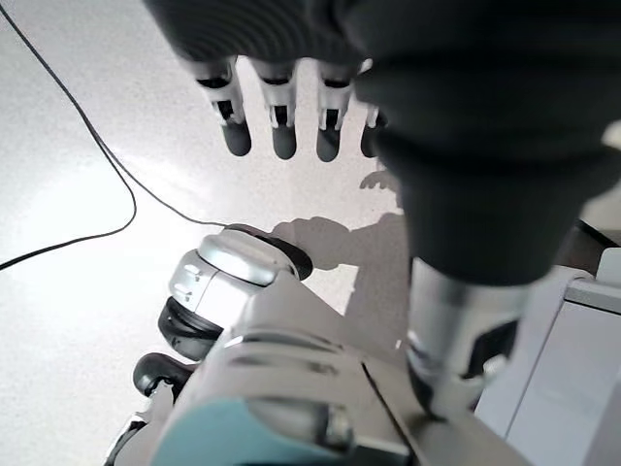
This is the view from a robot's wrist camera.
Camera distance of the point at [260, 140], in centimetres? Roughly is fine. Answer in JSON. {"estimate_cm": 63}
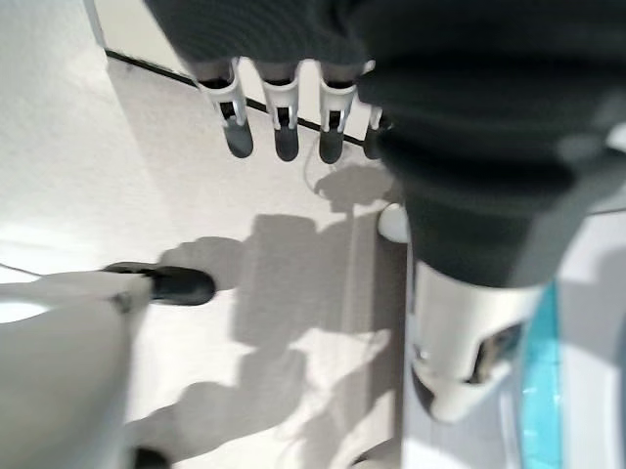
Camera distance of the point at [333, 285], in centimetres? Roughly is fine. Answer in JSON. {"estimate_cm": 69}
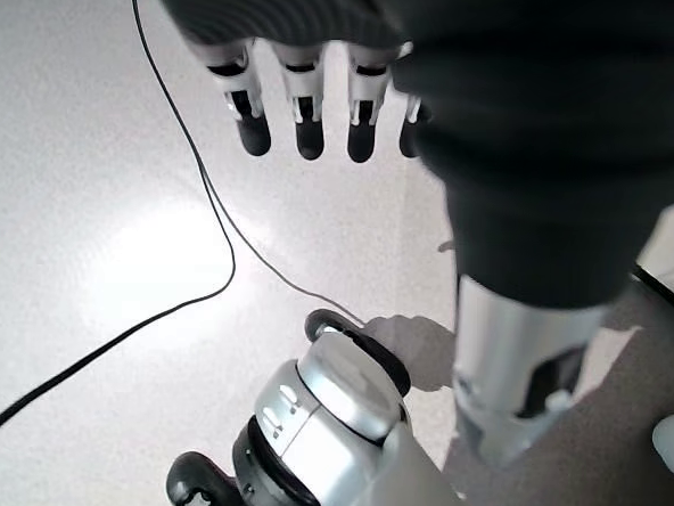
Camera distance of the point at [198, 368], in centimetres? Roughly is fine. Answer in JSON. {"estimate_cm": 56}
